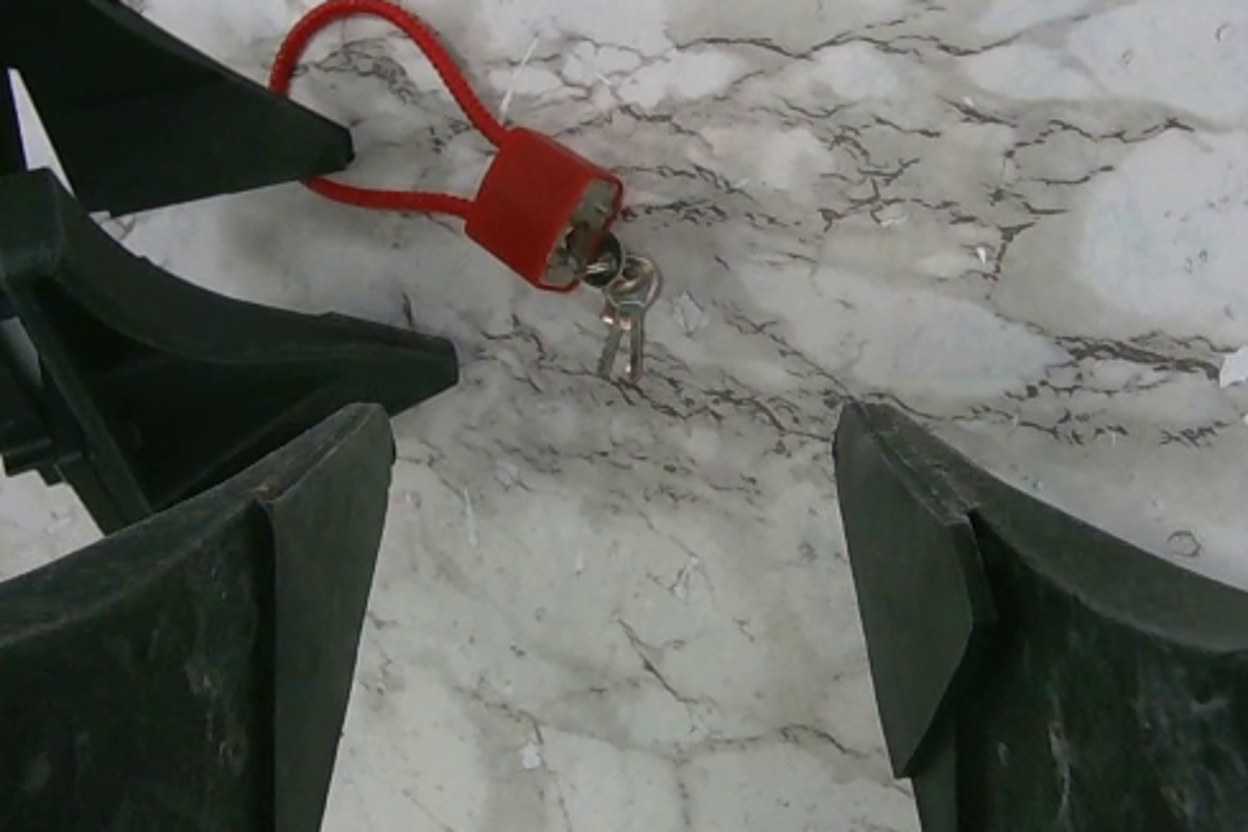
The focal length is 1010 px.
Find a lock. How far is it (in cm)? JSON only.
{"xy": [542, 215], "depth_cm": 25.2}
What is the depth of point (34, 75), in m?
0.25
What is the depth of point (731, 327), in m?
0.25
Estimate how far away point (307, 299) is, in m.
0.31
